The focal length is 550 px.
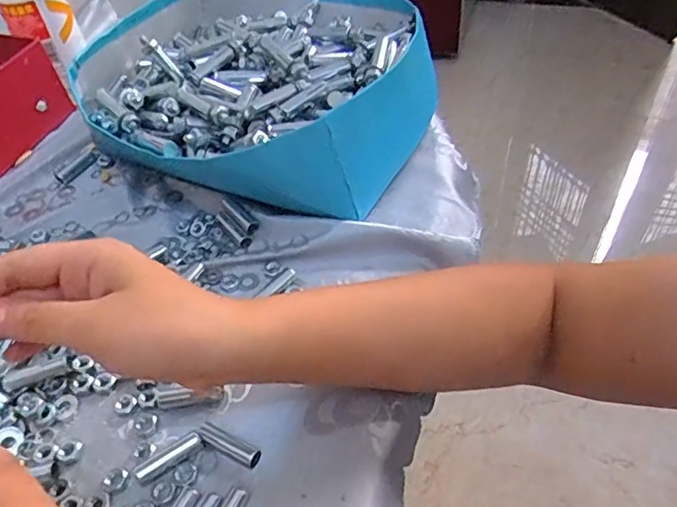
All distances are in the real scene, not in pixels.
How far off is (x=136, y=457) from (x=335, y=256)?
18.5 centimetres

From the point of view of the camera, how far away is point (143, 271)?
252 millimetres

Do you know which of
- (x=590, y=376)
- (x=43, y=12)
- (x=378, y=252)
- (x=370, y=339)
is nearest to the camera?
(x=370, y=339)

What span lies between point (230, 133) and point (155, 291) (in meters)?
0.18

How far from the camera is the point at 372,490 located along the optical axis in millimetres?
303

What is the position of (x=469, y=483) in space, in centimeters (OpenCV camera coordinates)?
(25.2, 44.1, 104.7)

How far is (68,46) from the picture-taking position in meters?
0.59

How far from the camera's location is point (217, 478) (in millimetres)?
304

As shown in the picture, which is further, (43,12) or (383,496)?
(43,12)

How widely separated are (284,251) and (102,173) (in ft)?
0.70

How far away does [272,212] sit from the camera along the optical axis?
0.43 m

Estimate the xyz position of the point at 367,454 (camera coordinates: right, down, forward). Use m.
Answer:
(0.017, 0.115, 0.312)

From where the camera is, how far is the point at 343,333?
281 mm

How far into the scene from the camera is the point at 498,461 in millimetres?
1045

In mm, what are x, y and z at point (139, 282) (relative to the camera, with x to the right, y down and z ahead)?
(-90, 13, 246)

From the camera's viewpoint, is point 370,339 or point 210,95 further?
point 210,95

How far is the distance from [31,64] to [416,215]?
392 millimetres

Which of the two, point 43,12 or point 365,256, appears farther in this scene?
point 43,12

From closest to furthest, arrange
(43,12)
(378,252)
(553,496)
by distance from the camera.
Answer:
(378,252), (43,12), (553,496)

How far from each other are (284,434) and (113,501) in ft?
0.32

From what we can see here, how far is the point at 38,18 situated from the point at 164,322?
468 mm

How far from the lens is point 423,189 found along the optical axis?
1.503ft

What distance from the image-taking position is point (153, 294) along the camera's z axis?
9.65 inches
